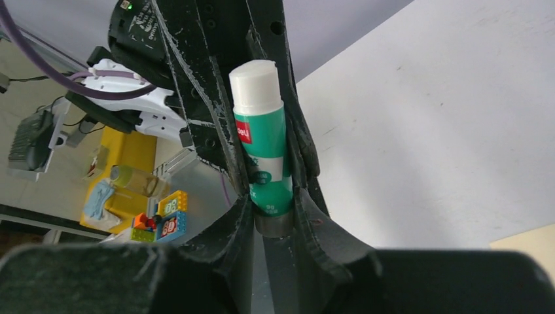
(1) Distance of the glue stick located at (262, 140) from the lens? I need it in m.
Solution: Approximately 0.109 m.
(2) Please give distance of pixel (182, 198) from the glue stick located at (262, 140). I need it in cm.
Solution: I'd say 79.0 cm.
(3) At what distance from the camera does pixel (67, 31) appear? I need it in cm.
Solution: Roughly 61.0 cm.
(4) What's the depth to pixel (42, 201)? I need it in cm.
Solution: 225.3 cm or so.
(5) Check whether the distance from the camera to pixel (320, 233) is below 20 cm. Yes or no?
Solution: yes
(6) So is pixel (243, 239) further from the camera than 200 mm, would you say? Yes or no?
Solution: no
